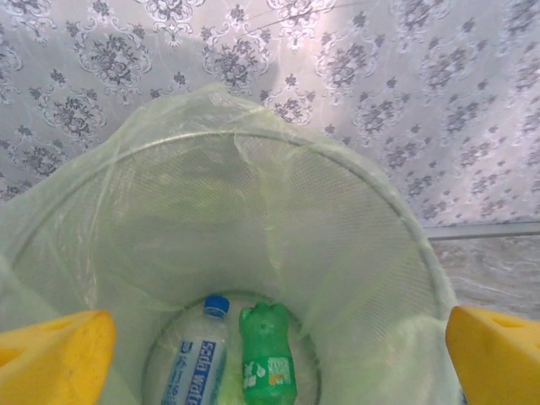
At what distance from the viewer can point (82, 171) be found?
223 mm

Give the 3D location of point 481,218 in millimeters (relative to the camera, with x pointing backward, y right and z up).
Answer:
(-620, 392, -30)

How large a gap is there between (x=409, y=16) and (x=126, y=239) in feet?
1.10

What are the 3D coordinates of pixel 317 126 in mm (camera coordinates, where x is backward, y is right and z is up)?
(-405, 53, 94)

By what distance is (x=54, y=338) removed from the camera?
2.86 inches

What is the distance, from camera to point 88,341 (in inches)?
3.23

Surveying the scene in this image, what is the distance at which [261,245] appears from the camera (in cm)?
35.3

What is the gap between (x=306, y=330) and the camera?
16.37 inches

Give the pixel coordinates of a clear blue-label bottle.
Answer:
(196, 365)

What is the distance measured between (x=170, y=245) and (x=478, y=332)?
30.5cm

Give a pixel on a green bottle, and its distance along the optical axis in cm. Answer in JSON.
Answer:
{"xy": [267, 375], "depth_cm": 35.6}

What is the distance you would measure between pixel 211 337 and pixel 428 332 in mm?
277

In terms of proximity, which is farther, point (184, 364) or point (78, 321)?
point (184, 364)

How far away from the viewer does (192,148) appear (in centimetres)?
27.0

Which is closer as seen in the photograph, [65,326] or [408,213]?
[65,326]

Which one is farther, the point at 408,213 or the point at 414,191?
the point at 414,191

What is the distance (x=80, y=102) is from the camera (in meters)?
0.34

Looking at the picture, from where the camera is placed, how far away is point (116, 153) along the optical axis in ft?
0.79

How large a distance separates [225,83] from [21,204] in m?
0.22
